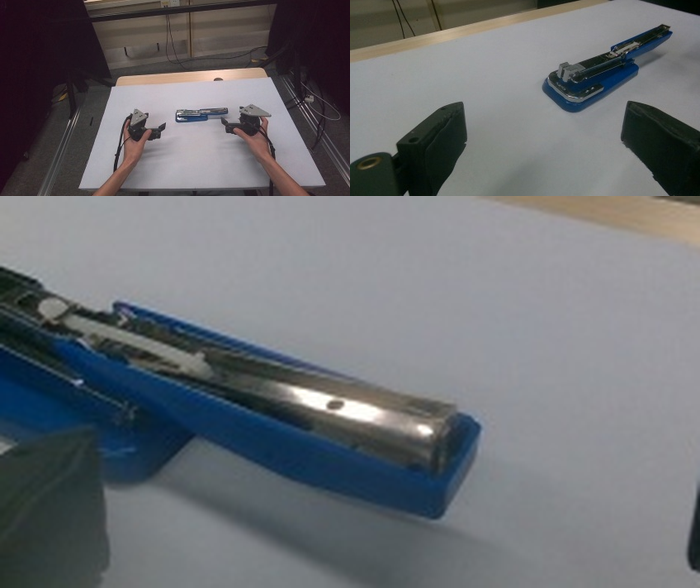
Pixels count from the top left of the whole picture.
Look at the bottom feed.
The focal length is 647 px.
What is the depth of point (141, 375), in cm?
16.5
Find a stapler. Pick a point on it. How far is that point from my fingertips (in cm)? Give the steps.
Where the fingertips would meet: pixel (391, 446), depth ≈ 11.2 cm
Stapler: pixel (159, 372), depth ≈ 16.5 cm
Ahead = object depth - fingertip depth = 16.5 - 11.2 = 5.3 cm
Right of the fingertips ≈ -5.5 cm
Down from the fingertips ≈ -1.6 cm
Distance = sqrt(ahead^2 + right^2 + down^2) = sqrt(5.3^2 + (-5.5)^2 + (-1.6)^2) = 7.8 cm
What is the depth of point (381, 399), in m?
0.145
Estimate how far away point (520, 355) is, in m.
0.223
